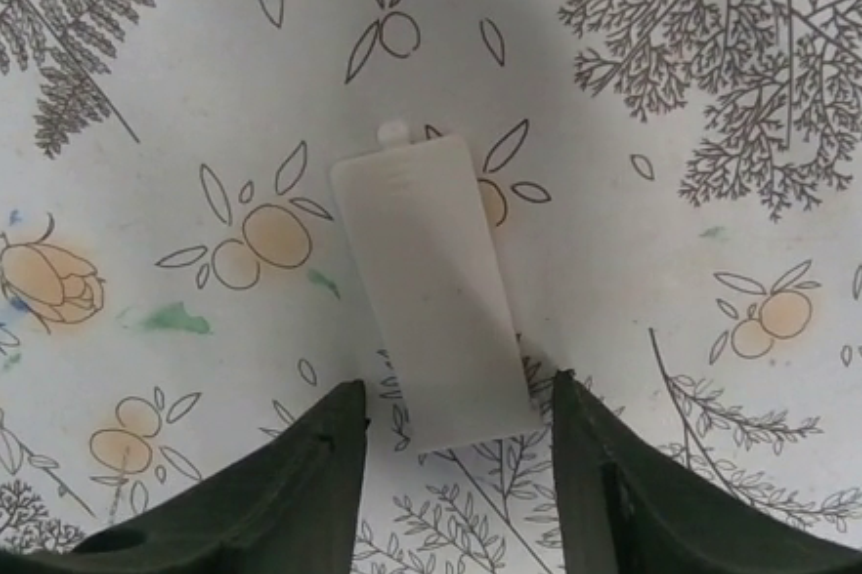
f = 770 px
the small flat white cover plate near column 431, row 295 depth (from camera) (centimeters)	14
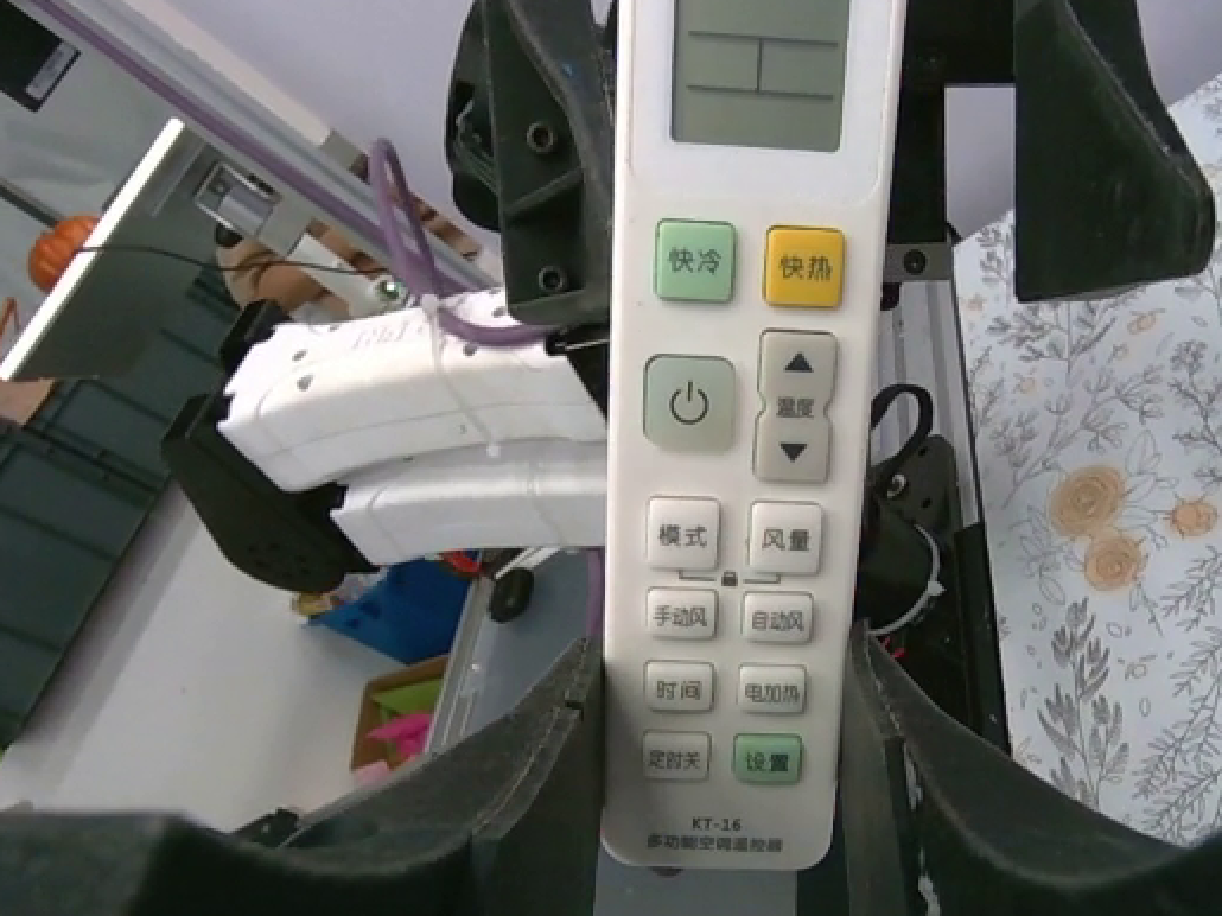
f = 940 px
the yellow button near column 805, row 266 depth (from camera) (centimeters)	12
